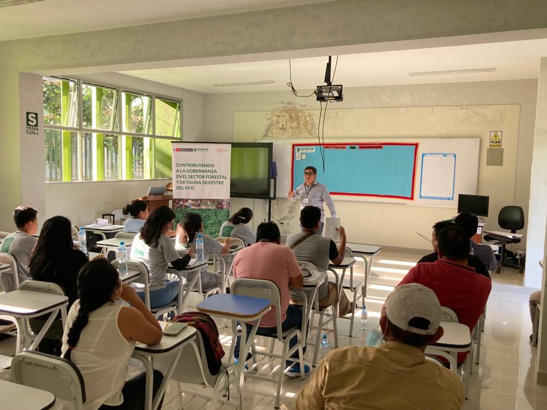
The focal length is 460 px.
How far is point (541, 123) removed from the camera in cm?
578

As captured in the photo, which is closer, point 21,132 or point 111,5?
point 111,5

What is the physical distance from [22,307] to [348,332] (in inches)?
115

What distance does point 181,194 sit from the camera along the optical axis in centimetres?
812

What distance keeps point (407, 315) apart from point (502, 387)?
8.24 feet

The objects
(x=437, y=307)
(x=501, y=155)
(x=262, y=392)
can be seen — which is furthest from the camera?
(x=501, y=155)

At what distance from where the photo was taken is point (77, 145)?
25.9 ft

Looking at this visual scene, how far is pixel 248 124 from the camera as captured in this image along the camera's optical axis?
10.3 metres

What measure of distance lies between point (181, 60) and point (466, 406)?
409 cm

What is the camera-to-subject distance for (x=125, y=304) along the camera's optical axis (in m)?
2.21

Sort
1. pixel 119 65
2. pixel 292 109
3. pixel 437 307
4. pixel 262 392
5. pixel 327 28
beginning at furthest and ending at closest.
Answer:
1. pixel 292 109
2. pixel 119 65
3. pixel 327 28
4. pixel 262 392
5. pixel 437 307

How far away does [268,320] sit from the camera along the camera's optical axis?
3.16 meters

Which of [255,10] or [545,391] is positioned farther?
[255,10]

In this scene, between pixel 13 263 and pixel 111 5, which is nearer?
pixel 13 263

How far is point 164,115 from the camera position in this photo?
9844mm

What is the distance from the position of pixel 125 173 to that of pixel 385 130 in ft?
16.7

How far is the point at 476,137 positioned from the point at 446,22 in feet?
16.3

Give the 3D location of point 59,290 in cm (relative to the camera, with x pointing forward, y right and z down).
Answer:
(280, -131, 53)

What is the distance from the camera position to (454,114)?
27.5 feet

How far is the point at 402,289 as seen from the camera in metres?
1.62

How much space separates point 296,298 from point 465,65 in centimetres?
517

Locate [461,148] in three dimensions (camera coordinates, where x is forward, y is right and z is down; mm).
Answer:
(8316, 3353, -1009)

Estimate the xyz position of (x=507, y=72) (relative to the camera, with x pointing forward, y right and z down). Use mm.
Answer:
(7364, 3684, -2077)
